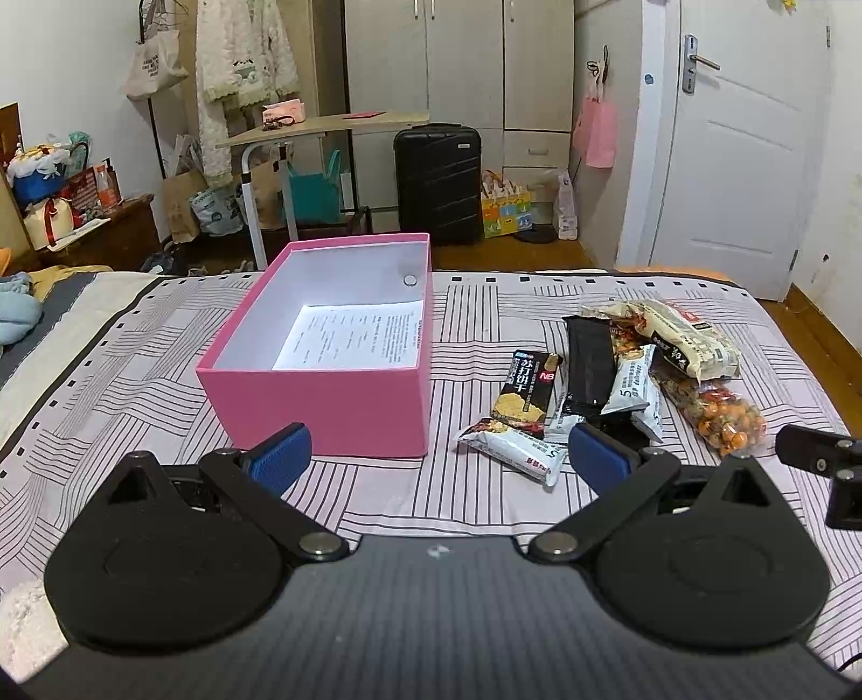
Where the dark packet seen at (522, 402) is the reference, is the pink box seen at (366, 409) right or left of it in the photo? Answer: left
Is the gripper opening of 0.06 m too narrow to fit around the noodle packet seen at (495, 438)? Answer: no
